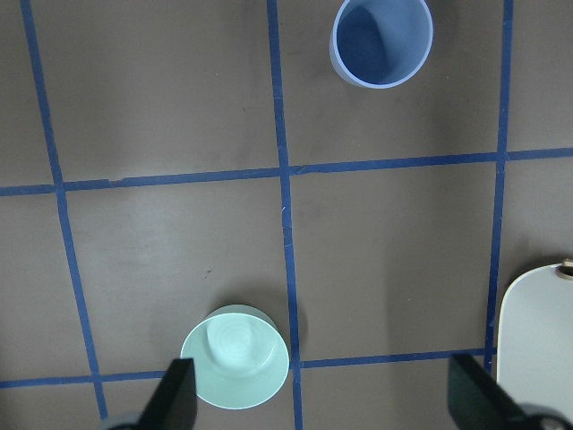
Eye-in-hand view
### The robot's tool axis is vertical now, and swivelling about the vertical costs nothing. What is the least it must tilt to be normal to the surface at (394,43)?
81°

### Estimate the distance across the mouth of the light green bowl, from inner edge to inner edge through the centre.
0.11 m

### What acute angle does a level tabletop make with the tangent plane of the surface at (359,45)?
4°

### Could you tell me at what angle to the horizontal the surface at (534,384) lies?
0°

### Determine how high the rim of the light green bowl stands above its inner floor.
0.04 m

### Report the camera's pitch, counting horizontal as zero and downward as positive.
76°

